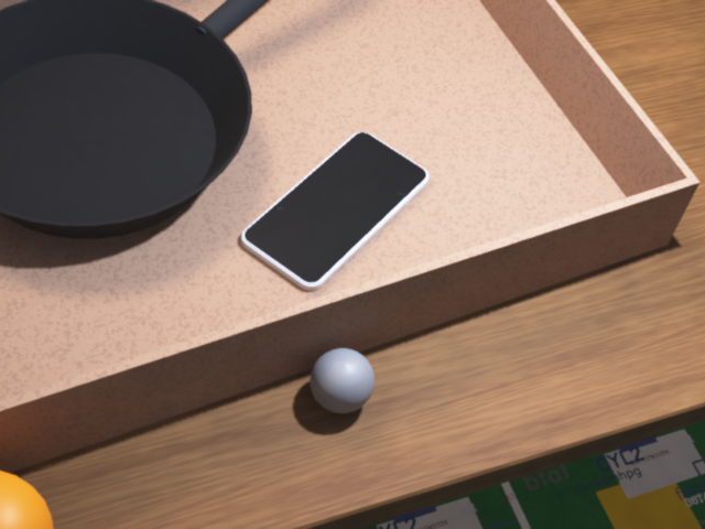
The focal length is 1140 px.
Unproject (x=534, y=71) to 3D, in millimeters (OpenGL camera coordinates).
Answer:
(157, 166, -978)

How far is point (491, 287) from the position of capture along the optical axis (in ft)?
2.653

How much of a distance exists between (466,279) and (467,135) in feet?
0.613

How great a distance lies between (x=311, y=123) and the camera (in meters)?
0.919

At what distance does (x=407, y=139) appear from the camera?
919mm

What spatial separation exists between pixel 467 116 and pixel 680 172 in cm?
19.1

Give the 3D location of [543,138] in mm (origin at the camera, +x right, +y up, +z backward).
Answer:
(157, 104, -935)

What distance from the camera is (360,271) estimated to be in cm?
83.5

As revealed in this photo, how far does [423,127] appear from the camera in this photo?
929 millimetres

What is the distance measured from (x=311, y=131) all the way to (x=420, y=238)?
0.132 m

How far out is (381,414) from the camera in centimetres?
76.9

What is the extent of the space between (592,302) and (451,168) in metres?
0.158

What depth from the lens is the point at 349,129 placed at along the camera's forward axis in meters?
0.920

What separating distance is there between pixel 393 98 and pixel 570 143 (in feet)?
0.492

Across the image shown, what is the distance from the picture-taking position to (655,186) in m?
0.864

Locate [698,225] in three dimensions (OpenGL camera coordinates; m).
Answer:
(0.275, 0.031, -0.899)

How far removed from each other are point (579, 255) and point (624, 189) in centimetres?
10.4

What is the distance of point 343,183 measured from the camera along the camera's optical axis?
0.874m
